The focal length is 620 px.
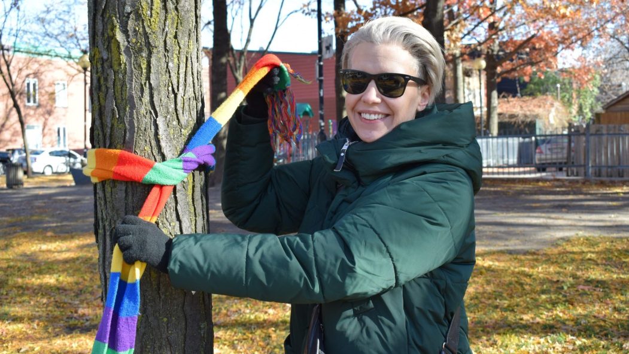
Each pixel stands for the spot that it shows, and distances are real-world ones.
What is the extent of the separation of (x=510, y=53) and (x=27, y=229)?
2042 cm

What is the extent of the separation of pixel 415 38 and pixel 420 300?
0.87 metres

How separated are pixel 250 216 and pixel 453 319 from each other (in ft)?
3.00

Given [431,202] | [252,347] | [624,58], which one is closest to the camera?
[431,202]

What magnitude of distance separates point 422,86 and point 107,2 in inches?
46.1

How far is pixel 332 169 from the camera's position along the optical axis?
210 centimetres

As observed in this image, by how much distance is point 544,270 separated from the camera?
284 inches

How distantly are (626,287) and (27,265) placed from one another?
7.33 m

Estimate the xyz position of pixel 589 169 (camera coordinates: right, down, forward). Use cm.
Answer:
(809, -23, 1816)

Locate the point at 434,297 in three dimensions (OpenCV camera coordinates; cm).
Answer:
(38, 38, 194)

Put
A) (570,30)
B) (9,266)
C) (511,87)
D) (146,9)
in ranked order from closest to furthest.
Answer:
(146,9), (9,266), (570,30), (511,87)

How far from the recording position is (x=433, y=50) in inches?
84.7

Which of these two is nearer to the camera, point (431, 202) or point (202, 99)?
point (431, 202)

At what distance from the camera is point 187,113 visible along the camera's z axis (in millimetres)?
2297

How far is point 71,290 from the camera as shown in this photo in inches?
273

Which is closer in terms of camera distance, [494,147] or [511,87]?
[494,147]

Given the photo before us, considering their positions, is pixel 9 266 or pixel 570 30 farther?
pixel 570 30

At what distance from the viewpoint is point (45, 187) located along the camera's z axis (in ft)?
73.5

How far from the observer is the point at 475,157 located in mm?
2062

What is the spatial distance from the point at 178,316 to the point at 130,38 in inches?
40.2

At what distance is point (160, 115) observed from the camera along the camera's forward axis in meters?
2.21

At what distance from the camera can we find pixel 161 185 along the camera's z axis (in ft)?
6.93

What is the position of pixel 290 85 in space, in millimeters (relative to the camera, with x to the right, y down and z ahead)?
(-97, -372, 2512)
